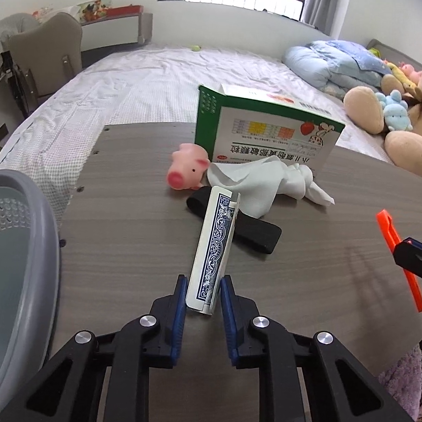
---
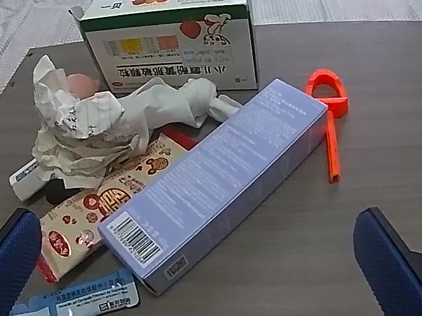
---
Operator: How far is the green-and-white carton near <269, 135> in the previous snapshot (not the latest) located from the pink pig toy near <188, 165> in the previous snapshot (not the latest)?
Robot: 82 millimetres
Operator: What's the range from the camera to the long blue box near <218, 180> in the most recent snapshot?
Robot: 213 millimetres
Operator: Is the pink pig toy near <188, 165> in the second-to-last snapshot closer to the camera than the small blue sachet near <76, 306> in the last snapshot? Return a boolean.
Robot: true
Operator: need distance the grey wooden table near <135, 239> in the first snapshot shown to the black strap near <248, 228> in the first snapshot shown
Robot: 85 millimetres
